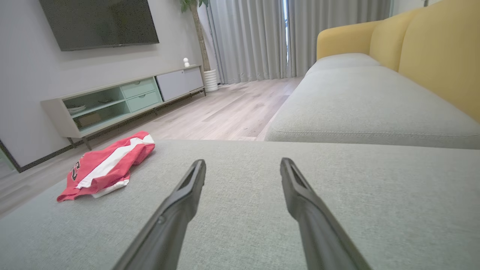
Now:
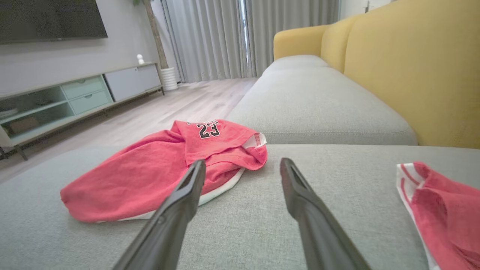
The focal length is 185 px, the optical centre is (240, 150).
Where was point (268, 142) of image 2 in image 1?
[320, 141]
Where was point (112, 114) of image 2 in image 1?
[161, 112]
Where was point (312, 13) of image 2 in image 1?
[360, 9]
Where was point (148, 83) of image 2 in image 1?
[192, 84]
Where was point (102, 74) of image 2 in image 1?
[154, 76]
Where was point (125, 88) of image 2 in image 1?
[173, 89]
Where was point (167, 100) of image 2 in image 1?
[209, 101]
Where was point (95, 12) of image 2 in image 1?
[149, 20]
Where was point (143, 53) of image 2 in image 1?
[189, 56]
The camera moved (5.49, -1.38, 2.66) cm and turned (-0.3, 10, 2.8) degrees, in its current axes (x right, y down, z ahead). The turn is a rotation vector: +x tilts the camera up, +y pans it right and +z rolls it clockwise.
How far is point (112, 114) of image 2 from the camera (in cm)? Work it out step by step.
Same point in image 1: (161, 112)
Lens distortion: small
With the camera's turn undone = (161, 112) rotated by (0.3, -10, -2.8) degrees = (117, 112)
Disparity in x = 117 - 112 = 5 px, too small to triangulate
Depth: about 233.3 cm
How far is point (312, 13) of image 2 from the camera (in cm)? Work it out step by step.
Same point in image 1: (360, 9)
Lens distortion: too large to triangulate
Depth: about 283.2 cm
